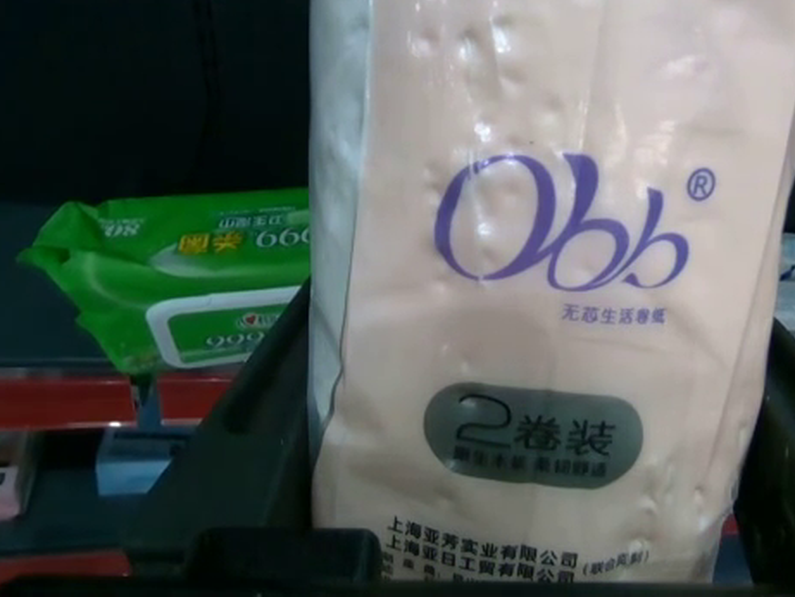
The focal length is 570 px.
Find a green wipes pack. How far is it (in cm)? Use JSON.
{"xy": [181, 268], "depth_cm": 29.1}
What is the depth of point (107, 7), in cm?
47.3
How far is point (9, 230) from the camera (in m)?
0.399
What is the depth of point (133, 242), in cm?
29.5
